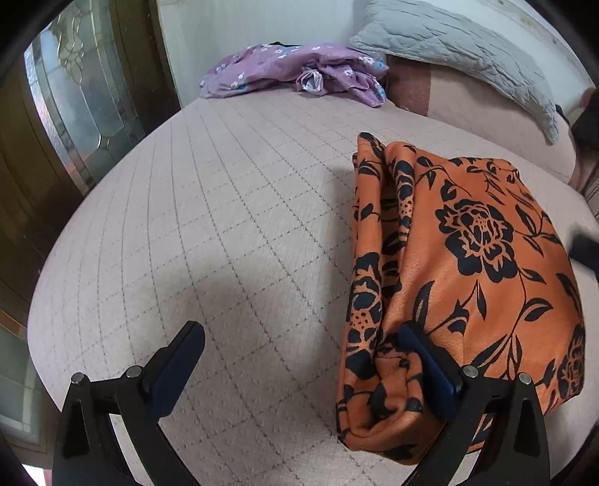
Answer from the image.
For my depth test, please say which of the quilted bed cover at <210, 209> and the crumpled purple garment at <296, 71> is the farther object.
crumpled purple garment
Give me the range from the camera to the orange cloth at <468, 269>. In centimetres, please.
10.5
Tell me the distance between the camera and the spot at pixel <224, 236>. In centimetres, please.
18.8
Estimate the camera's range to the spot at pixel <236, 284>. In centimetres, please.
16.0
